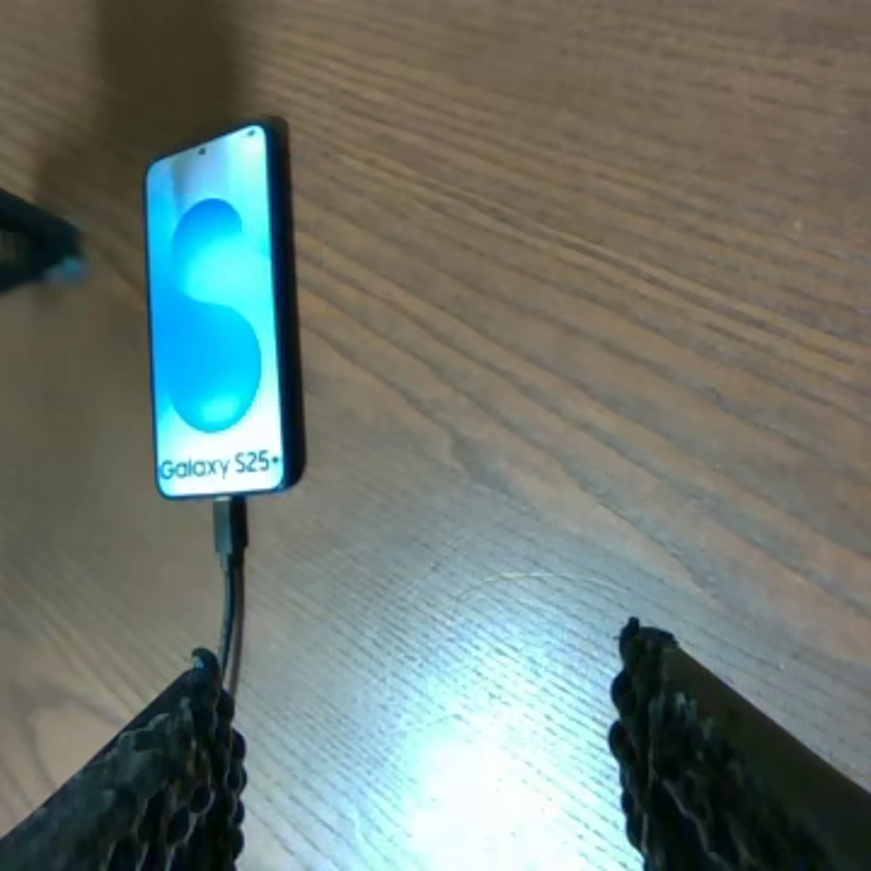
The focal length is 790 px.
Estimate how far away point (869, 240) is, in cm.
23.0
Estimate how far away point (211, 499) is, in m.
0.347
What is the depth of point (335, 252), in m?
0.319
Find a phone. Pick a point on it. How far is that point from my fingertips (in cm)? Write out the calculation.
Where the fingertips would meet: at (397, 720), depth ≈ 9.5 cm
Phone: at (216, 189), depth ≈ 34.0 cm
Forward = object depth - fingertip depth = 34.0 - 9.5 = 24.5 cm
Right of the fingertips ≈ -7.9 cm
Down from the fingertips ≈ -14.0 cm
Straight-line distance = √(forward² + right² + down²) = √(24.5² + (-7.9)² + (-14.0)²) = 29.3 cm
